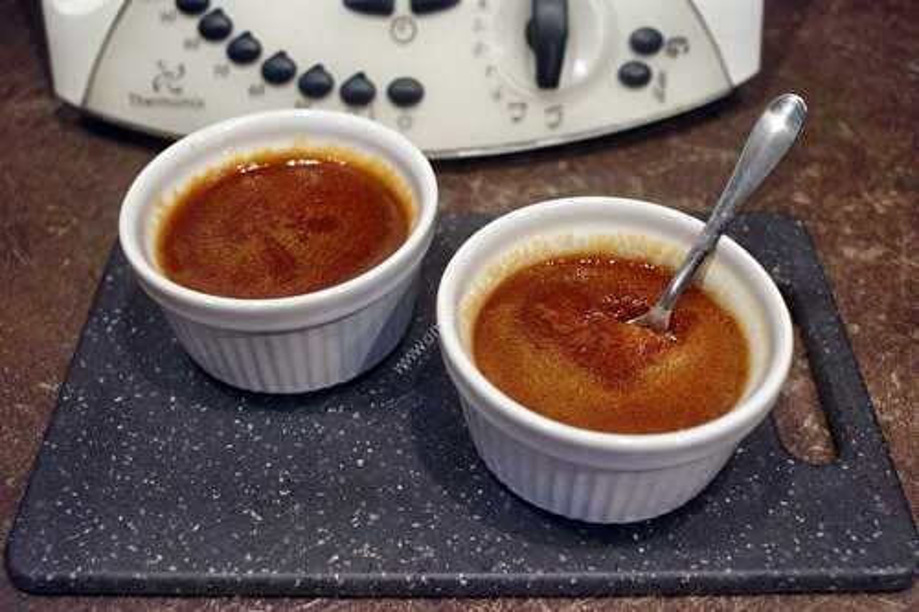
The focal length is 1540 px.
| viewer distance to the white ramekin near [596, 454] | 0.390 m |
| depth at the metal spoon near [734, 195] | 0.430 m |
| range the white ramekin near [596, 454] to the metal spoon near [734, 195] | 0.090 m |
